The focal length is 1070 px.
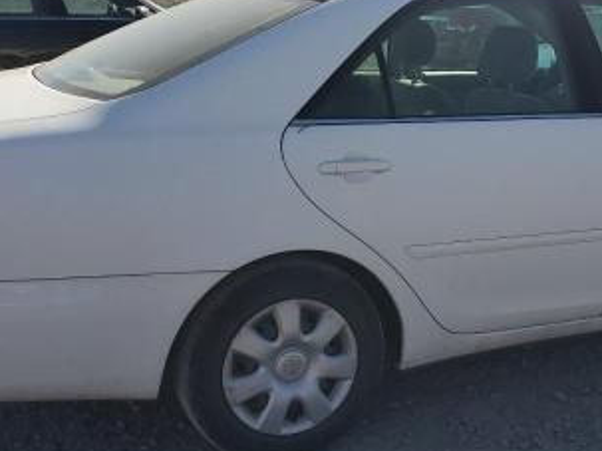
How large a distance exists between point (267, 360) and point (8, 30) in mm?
7840

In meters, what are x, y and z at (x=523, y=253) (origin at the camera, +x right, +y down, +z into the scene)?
(0.78, 0.10, 3.68)

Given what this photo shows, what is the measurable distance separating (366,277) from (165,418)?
3.13ft

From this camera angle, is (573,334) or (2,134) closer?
(2,134)

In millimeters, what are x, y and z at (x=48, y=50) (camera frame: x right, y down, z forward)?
(-2406, -1680, 10557)

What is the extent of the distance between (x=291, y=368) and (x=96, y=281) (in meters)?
0.70

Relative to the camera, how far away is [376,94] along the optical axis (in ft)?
11.7

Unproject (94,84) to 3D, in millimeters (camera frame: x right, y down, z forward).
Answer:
(-702, -483, 3745)

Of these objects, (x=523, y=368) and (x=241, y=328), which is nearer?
(x=241, y=328)

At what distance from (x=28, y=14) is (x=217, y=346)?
26.3ft

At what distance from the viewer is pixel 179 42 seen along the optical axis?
3825mm

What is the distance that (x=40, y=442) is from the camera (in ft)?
12.4

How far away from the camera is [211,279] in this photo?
3.31 m

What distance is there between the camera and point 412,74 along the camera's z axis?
3654mm

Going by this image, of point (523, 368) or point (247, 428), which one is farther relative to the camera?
point (523, 368)

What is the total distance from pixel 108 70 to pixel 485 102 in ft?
4.41

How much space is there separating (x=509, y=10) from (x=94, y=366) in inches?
76.7

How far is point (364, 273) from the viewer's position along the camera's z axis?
3546 mm

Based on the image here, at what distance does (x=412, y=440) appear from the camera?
375 cm

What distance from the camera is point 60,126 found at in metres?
3.29

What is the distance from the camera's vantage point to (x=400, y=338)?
12.1 ft
